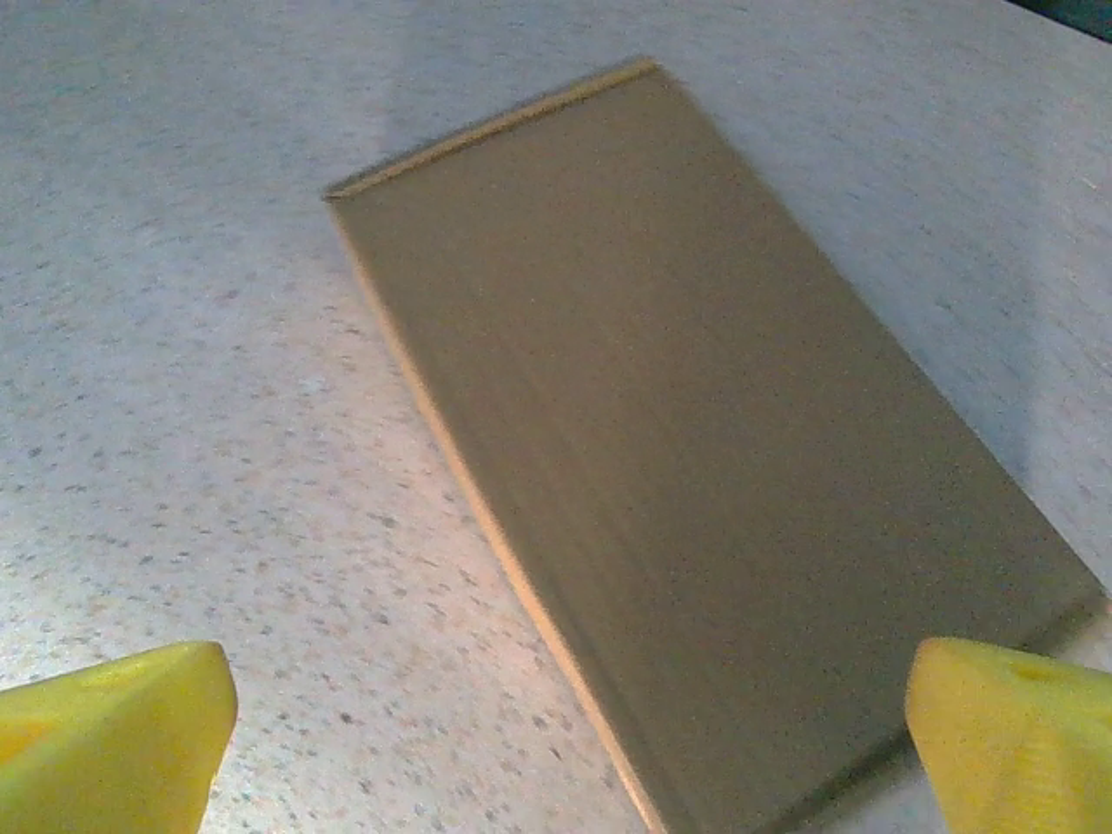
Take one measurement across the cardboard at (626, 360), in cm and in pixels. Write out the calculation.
Actual size ≈ 27.0 cm
Edge pixels: (463, 133), (897, 736)
Size in pixels = √((897 − 463)² + (736 − 133)²) = 743 px
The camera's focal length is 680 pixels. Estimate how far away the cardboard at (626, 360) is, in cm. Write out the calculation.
Depth = focal length × actual size ÷ size in pixels = 680 × 27.0 ÷ 743 = 24.7 cm
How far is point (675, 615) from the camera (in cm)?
21.3
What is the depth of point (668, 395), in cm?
24.1
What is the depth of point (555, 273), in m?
0.259
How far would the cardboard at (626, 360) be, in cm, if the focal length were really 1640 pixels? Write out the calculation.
Depth = focal length × actual size ÷ size in pixels = 1640 × 27.0 ÷ 743 = 59.6 cm
